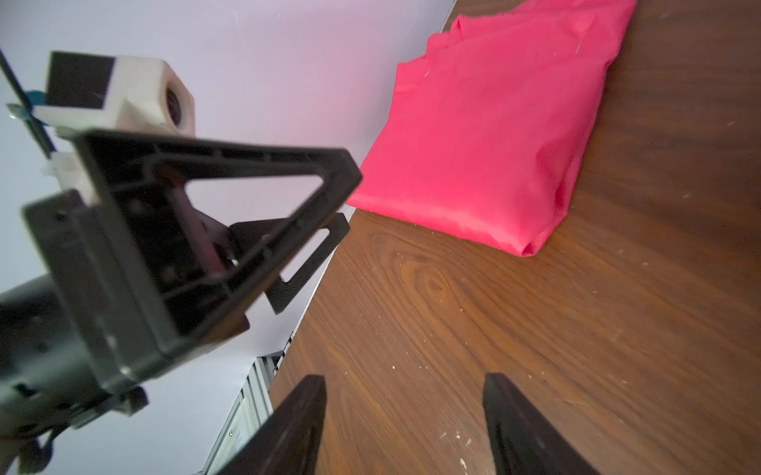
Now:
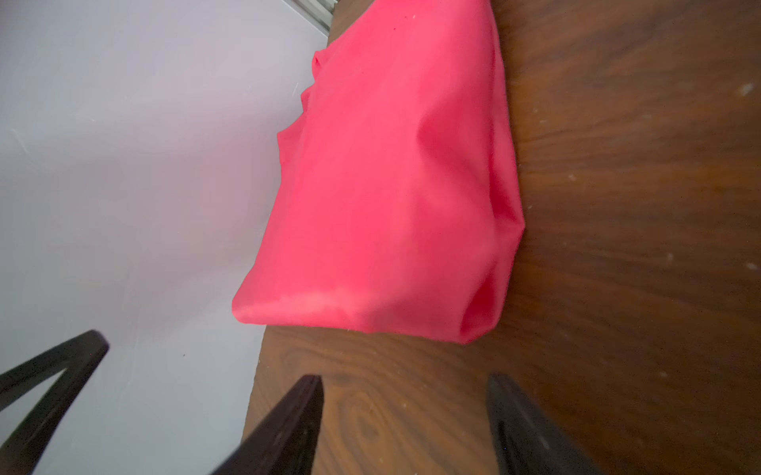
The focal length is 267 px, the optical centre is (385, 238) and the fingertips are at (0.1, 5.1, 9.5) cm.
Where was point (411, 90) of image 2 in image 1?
[537, 124]
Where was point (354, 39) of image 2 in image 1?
[499, 38]
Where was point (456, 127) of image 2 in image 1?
[555, 154]
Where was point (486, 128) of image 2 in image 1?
[569, 158]
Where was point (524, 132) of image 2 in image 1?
[587, 165]
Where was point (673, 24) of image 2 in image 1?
[681, 148]
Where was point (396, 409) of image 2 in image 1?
[458, 280]
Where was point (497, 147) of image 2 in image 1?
[570, 169]
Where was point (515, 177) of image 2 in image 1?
[572, 188]
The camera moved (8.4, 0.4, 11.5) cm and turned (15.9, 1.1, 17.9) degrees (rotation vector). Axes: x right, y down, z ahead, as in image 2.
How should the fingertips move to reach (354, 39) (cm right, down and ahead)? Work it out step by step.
Same point in image 1: (499, 38)
Lens distortion: small, but non-square pixels can throw off triangulation
Estimated depth ≈ 20.7 cm
Right of the camera ≈ -2.4 cm
Down from the camera ≈ -14.4 cm
Offset = (right, down, depth) - fingertips = (-2.4, -14.4, 20.7) - (0.1, 5.1, 9.5) = (-2.5, -19.5, 11.2) cm
Would the fingertips close on that exact spot? no
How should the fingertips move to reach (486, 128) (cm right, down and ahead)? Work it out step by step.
Same point in image 1: (569, 158)
Lens distortion: small
With the camera's turn undone = (569, 158) rotated by (-15.9, -1.1, -17.9) degrees = (530, 187)
Parallax in y = 187 - 128 = 59 px
Pixels from centre = 187 - 238 = -51 px
Depth = (focal length × move down - pixels from centre × move ahead) / parallax = (267 × 0.4 - (-51) × 11.5) / 59 = (106.8 - (-586.5)) / 59 = 693.3 / 59 = 11.8 cm
Right of the camera ≈ 4.5 cm
Down from the camera ≈ -4.5 cm
Offset = (right, down, depth) - fingertips = (4.5, -4.5, 11.8) - (0.1, 5.1, 9.5) = (4.4, -9.6, 2.3) cm
Would the fingertips close on that exact spot? no
